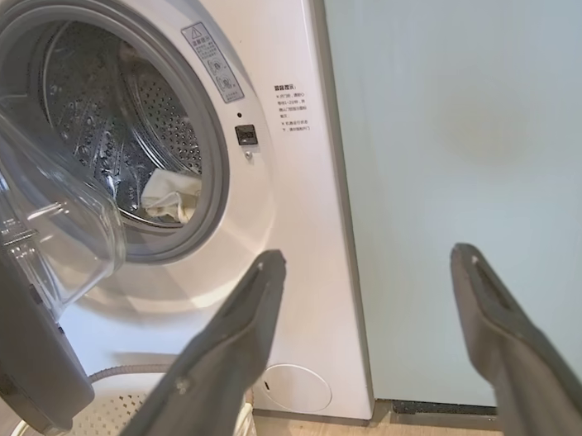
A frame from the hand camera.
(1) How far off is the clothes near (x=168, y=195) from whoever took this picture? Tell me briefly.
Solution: About 68.5cm.
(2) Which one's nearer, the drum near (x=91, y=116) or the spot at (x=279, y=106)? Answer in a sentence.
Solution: It's the spot at (x=279, y=106).
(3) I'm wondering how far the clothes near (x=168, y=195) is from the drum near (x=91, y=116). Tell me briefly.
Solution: About 23.0cm, straight-line.
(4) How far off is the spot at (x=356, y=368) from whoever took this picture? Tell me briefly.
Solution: 56.8cm from the camera.
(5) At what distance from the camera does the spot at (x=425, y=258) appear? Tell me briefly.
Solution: 44.3cm from the camera.
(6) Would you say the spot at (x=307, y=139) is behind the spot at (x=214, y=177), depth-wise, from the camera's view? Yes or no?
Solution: No
